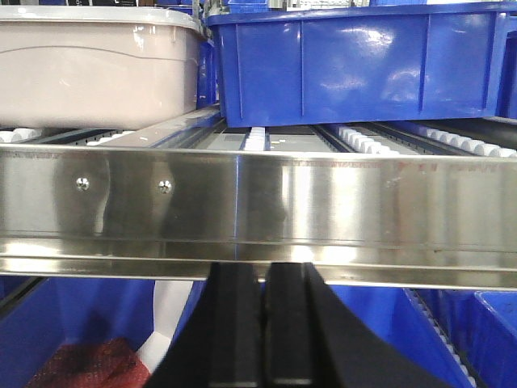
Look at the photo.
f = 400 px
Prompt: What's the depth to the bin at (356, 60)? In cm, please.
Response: Close to 62.4 cm.

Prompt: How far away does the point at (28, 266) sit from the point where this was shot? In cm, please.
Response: That's 29.0 cm.

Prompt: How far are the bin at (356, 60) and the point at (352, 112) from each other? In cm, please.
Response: Looks like 8.0 cm.

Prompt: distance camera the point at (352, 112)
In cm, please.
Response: 65.1 cm.

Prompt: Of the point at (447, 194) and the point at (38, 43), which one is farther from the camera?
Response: The point at (38, 43).

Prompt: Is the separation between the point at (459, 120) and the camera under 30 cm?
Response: no

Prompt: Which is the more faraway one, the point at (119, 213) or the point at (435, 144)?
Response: That's the point at (435, 144).

